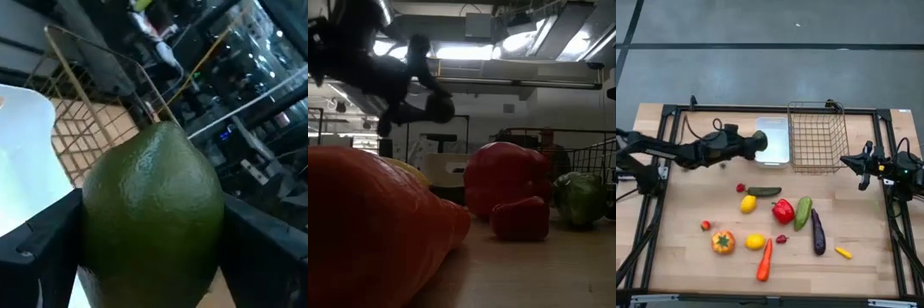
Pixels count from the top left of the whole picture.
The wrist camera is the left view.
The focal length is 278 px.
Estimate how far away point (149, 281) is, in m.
0.078
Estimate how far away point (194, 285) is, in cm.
8.1
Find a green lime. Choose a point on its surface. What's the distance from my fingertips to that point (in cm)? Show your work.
Where the fingertips would meet: at (145, 204), depth ≈ 11.0 cm
Green lime: at (153, 210), depth ≈ 7.5 cm
Ahead = object depth - fingertip depth = 7.5 - 11.0 = -3.5 cm
Right of the fingertips ≈ -0.1 cm
Down from the fingertips ≈ -0.5 cm
Distance = √(ahead² + right² + down²) = √((-3.5)² + (-0.1)² + (-0.5)²) = 3.5 cm
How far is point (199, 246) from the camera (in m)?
0.078
